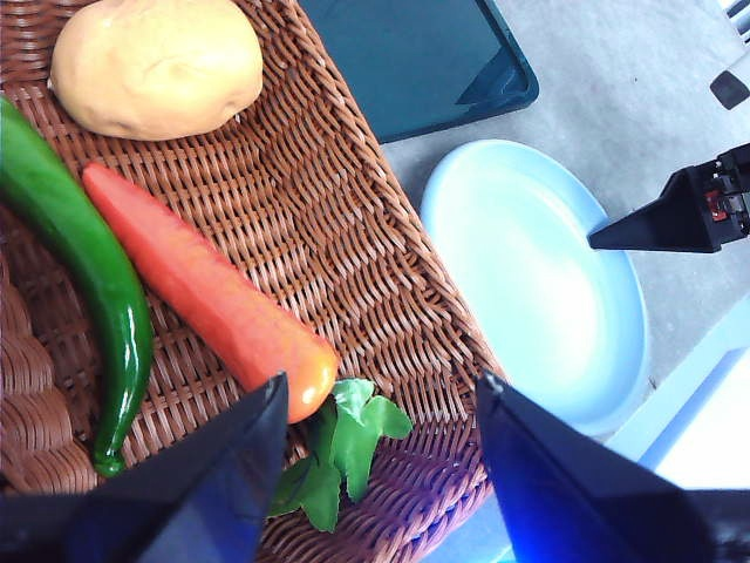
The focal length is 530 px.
How far is the carrot at column 211, row 292 from me, looking through this camera (millimetres)? Just the number.
223
L/R offset to the carrot at column 211, row 292 from the tips (millimetres)? Just the number. Count left as positive.
+73
Does the extended centerline of the gripper come within 30 mm of the wicker basket at column 352, row 223? Answer yes or no.
yes
What is the remaining forward travel for the fingers to reach the wicker basket at column 352, row 223 (millimetres)? Just the number.
162
